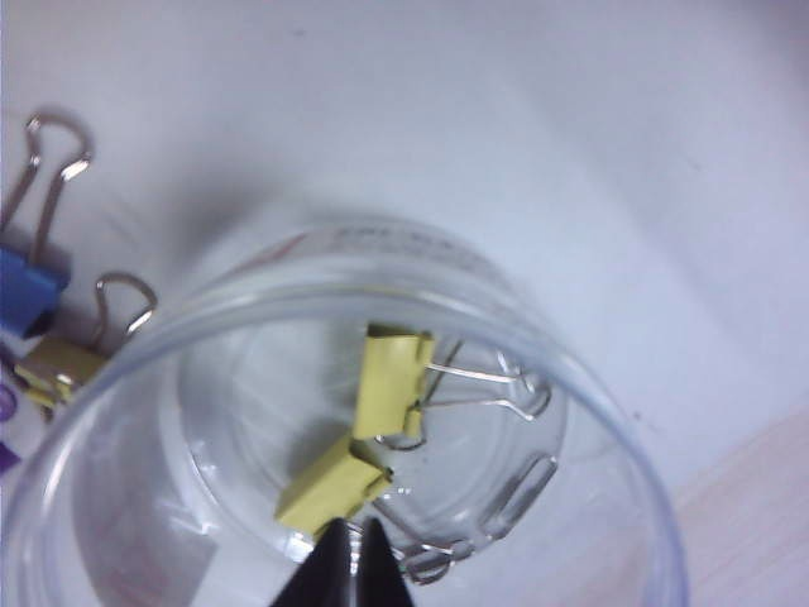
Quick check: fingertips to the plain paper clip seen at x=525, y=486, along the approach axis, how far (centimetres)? 4.3
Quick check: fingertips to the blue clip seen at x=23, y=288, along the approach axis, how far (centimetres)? 4.7
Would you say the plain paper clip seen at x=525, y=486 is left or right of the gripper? right
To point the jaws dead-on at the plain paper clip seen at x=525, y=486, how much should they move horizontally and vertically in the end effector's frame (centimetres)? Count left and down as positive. (-3.7, 3.4)
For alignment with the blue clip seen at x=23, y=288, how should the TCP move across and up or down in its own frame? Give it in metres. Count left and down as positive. (0.077, -0.021)
